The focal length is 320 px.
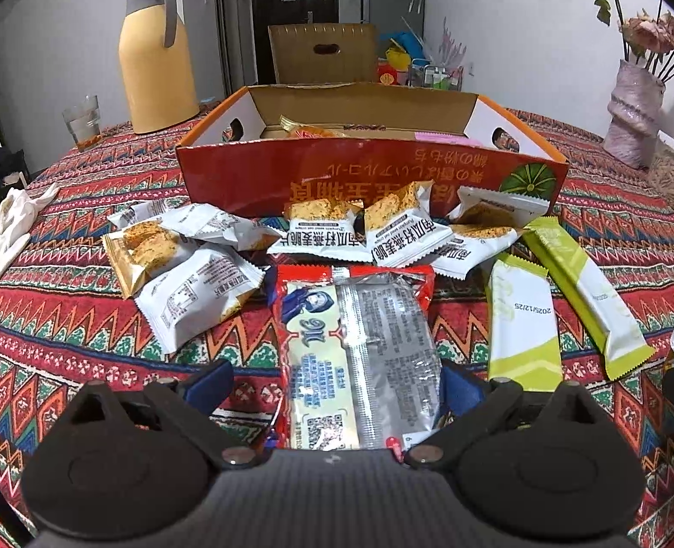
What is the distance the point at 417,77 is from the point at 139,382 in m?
2.221

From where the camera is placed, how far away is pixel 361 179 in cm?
23.1

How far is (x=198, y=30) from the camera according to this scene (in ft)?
6.689

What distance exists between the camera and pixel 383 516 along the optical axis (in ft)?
0.136

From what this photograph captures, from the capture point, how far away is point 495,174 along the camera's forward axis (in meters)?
0.223

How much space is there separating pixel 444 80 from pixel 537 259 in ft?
6.096

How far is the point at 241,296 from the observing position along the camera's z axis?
0.182m

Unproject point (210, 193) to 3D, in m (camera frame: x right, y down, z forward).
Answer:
(-0.102, -0.065, 0.239)

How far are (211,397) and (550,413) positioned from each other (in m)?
0.114

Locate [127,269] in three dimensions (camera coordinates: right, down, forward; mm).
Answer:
(-142, -4, 185)

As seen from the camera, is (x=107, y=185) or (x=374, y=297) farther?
(x=107, y=185)

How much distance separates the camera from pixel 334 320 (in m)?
0.146

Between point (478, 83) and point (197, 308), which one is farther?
point (478, 83)

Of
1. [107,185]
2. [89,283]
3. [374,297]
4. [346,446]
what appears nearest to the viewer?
[346,446]

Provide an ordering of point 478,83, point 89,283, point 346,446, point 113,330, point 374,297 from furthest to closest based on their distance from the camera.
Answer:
1. point 478,83
2. point 89,283
3. point 113,330
4. point 374,297
5. point 346,446

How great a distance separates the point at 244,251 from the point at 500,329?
16.9 cm

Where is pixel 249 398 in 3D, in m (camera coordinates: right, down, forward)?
(-0.044, 0.062, 0.149)

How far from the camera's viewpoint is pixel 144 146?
42.5 cm

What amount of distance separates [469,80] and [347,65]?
1016 mm

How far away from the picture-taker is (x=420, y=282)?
0.177 meters

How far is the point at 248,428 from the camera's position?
13.6 centimetres

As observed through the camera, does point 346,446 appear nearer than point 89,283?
Yes

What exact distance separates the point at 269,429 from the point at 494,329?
4.89 inches
